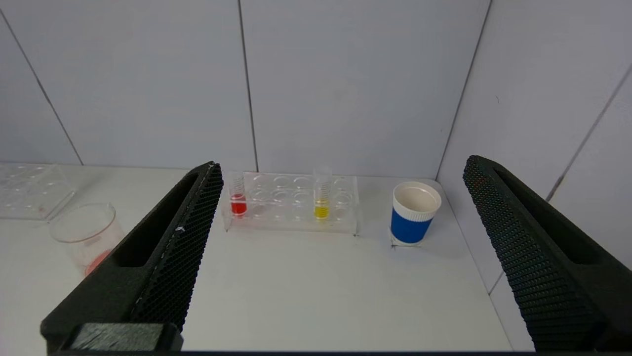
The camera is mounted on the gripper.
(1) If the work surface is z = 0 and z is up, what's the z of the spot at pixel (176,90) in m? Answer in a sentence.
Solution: Its height is 0.182 m.
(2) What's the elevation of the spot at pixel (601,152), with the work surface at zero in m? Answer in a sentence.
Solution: Its height is 0.271 m.
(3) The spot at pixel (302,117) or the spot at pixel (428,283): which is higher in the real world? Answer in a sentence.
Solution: The spot at pixel (302,117) is higher.
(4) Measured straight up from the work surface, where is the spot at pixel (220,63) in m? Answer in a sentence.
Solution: It's 0.236 m up.
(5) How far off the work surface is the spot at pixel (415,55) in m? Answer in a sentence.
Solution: Its height is 0.259 m.
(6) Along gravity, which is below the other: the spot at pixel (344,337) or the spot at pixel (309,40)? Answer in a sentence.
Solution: The spot at pixel (344,337) is lower.
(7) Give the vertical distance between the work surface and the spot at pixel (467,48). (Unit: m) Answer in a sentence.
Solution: It's 0.275 m up.
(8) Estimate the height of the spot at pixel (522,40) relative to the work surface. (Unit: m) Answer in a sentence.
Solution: Its height is 0.320 m.
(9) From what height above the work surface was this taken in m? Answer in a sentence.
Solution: It's 0.432 m up.
